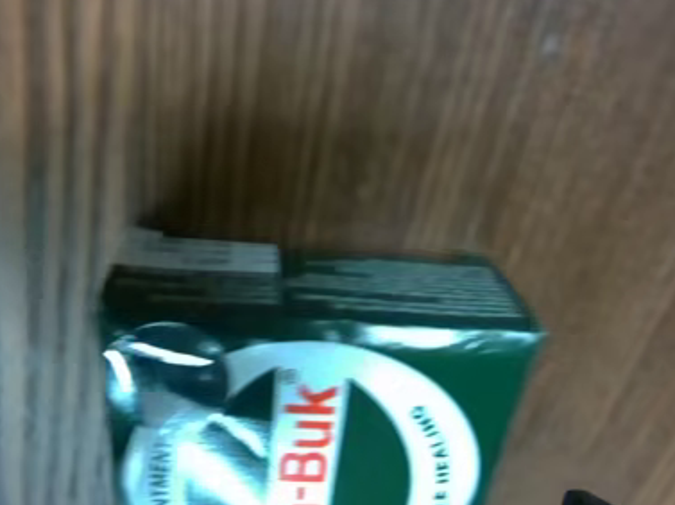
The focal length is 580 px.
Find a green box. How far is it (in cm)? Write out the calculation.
Pixel: (319, 369)
Opposite edges: (107, 413), (502, 443)
Size in the image = √((502 − 107)² + (443 − 413)²) = 396 px
Actual size ≈ 6.0 cm
Depth = focal length × actual size / size in the image = 580 × 6.0 / 396 = 8.8 cm
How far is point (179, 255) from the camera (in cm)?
9.1
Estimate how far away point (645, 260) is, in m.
0.102
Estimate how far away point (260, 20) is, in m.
0.082
